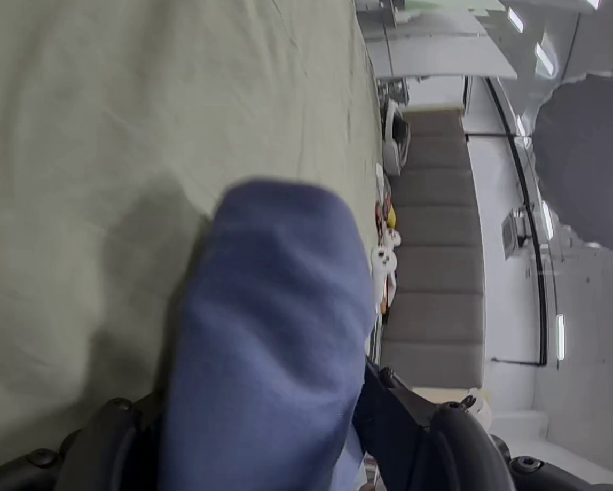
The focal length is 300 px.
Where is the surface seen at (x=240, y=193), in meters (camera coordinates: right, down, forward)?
(-0.023, -0.018, 0.103)

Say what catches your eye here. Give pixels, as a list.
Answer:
- shirt [264,348]

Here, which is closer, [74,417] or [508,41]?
[74,417]

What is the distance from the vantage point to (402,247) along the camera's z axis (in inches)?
40.45

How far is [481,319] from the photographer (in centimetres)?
86.5

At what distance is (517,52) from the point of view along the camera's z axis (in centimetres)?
513.8

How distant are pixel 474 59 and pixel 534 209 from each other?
4.50m

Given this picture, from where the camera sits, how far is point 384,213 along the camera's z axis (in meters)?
0.91

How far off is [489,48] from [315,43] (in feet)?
11.33

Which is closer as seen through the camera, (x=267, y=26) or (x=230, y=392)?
(x=230, y=392)

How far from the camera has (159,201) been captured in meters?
0.09

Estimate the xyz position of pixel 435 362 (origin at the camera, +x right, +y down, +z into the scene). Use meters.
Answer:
(0.412, 0.363, 0.859)

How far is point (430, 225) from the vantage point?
1.02m

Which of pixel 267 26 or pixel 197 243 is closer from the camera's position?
pixel 197 243

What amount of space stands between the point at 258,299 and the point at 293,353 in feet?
0.06

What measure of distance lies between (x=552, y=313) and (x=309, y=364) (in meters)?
6.46

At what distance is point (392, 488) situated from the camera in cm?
7.8

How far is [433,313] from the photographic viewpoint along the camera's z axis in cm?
92.0
